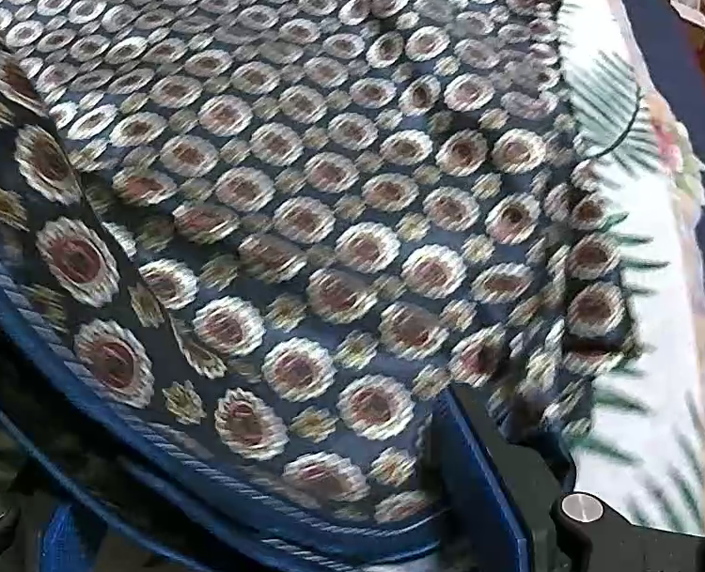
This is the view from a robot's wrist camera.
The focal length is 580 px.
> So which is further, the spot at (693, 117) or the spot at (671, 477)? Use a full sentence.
Of the two, the spot at (693, 117) and the spot at (671, 477), the farther is the spot at (693, 117).
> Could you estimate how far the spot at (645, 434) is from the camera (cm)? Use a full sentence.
The camera is separated from the spot at (645, 434) by 20cm.
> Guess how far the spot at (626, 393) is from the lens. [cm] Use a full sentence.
The distance from the camera to the spot at (626, 393) is 21cm.
